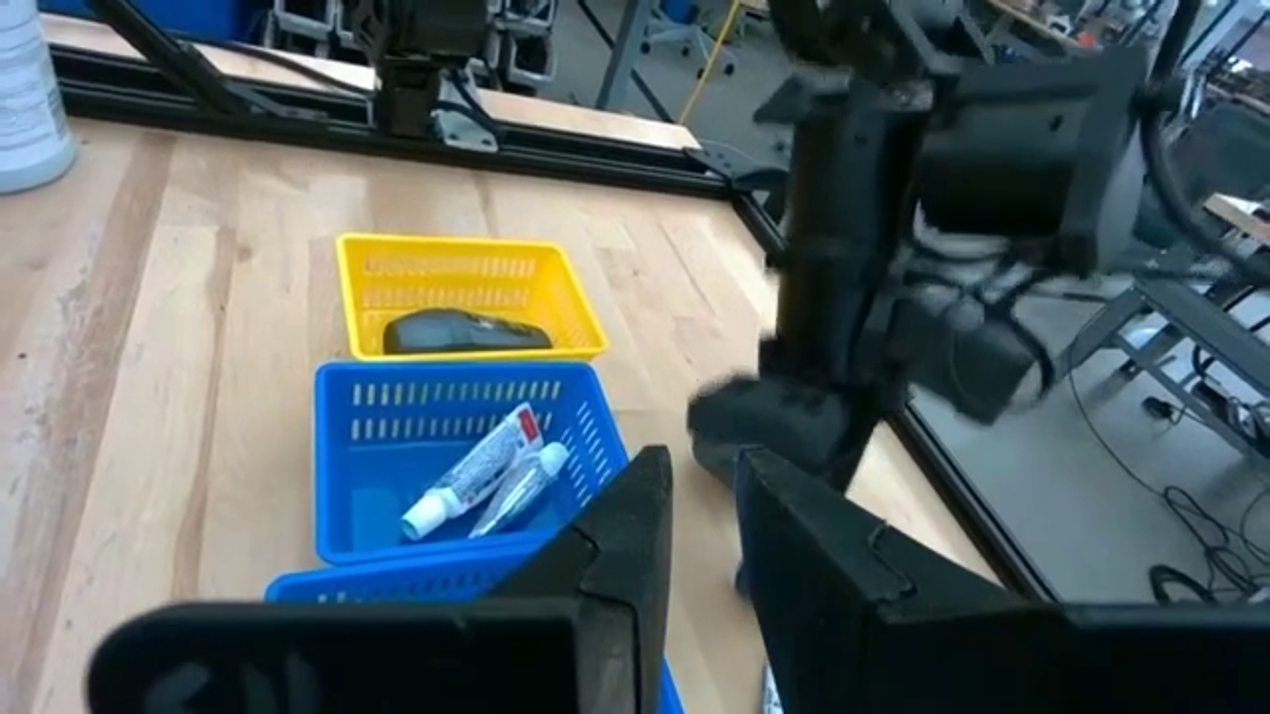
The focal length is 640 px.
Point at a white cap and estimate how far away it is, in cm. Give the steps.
Location: (425, 516)
Endpoints: (406, 536), (441, 501)
Span in the image = sqrt((441 - 406)**2 + (536 - 501)**2) = 49 px
True span ~ 2.4 cm
Distance from the camera = focal length * true span / span in the image = 640 * 2.4 / 49 = 31.3 cm
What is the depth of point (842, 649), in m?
0.06
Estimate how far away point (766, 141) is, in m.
3.40
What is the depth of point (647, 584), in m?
0.06
